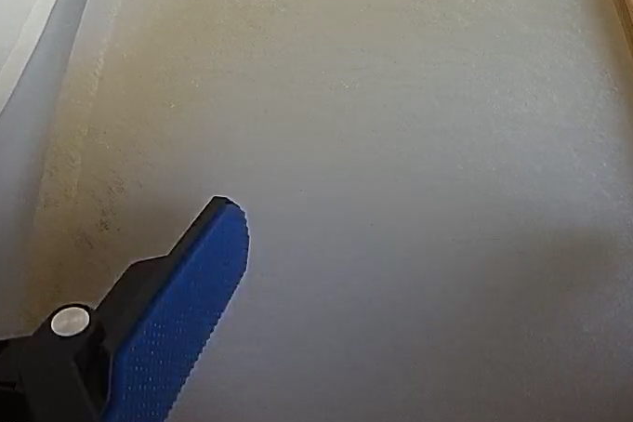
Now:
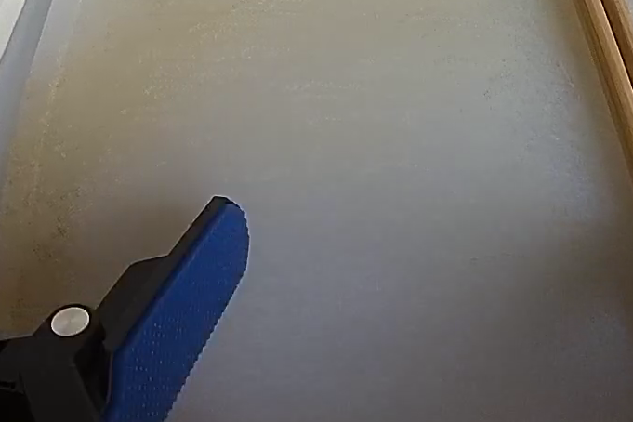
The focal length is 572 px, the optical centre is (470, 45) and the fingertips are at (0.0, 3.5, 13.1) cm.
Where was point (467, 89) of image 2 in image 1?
[514, 93]
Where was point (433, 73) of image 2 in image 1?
[481, 76]
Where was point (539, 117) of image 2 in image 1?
[584, 120]
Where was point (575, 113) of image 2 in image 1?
[619, 118]
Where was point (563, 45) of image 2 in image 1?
[607, 50]
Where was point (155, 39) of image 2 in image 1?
[201, 32]
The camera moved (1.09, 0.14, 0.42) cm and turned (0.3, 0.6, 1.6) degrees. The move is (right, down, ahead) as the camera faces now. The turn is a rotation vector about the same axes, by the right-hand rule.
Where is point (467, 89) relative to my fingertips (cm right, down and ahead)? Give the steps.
In image 1: (514, 93)
Lens distortion: small
With the camera's turn undone = (514, 93) rotated by (-0.3, -0.6, -1.6) degrees = (509, 95)
Disparity in x = 509 - 467 = 42 px
Pixels from centre = 509 - 470 = 39 px
Depth = (focal length * move right - pixels from centre * move ahead) / disparity = (572 * 1.09 - 39 * 0.42) / 42 = (623.48 - 16.38) / 42 = 607.1 / 42 = 14.5 cm
Right of the camera = (x - centre x) * depth / focal length = (467 - 470) * 14.5 / 572 = -0.1 cm
Down from the camera = (y - centre y) * depth / focal length = (89 - 45) * 14.5 / 572 = 1.1 cm
From the fingertips = (right, down, depth) - fingertips = (-0.1, 1.1, 14.5) - (0.0, 3.5, 13.1) = (-0.1, -2.4, 1.4) cm
Between the fingers? no
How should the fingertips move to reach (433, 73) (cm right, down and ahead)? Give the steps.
In image 1: (481, 76)
Lens distortion: small
With the camera's turn undone = (481, 76) rotated by (-0.3, -0.6, -1.6) degrees = (476, 79)
Disparity in x = 476 - 433 = 43 px
Pixels from centre = 476 - 470 = 6 px
Depth = (focal length * move right - pixels from centre * move ahead) / disparity = (572 * 1.09 - 6 * 0.42) / 43 = (623.48 - 2.52) / 43 = 620.96 / 43 = 14.4 cm
Right of the camera = (x - centre x) * depth / focal length = (433 - 470) * 14.4 / 572 = -0.9 cm
Down from the camera = (y - centre y) * depth / focal length = (73 - 45) * 14.4 / 572 = 0.7 cm
From the fingertips = (right, down, depth) - fingertips = (-0.9, 0.7, 14.4) - (0.0, 3.5, 13.1) = (-0.9, -2.8, 1.3) cm
Between the fingers? no
